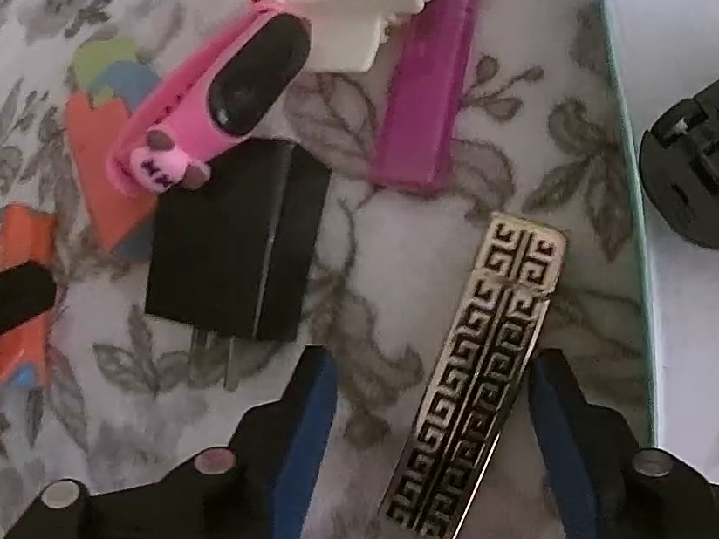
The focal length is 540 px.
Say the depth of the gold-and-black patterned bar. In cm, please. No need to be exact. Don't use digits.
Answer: twelve centimetres
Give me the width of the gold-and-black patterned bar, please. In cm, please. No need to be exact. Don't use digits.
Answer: two centimetres
